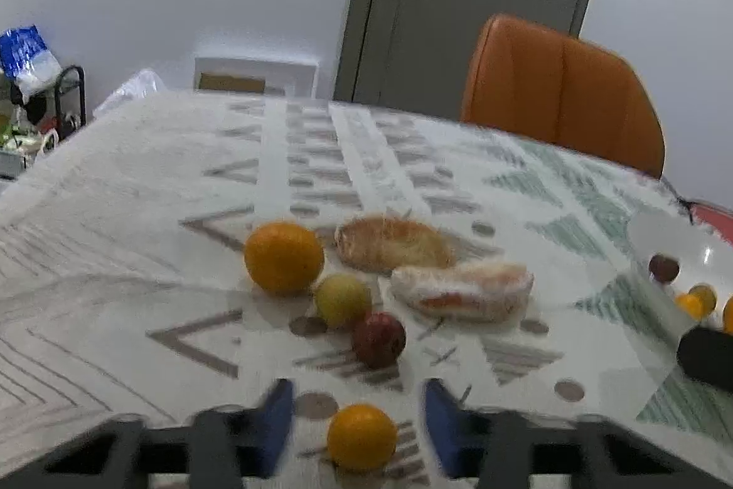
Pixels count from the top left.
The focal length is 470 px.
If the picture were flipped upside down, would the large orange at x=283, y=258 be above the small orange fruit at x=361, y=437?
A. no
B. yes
A. no
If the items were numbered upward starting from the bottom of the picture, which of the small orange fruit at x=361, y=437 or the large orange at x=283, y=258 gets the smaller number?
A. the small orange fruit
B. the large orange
A. the small orange fruit
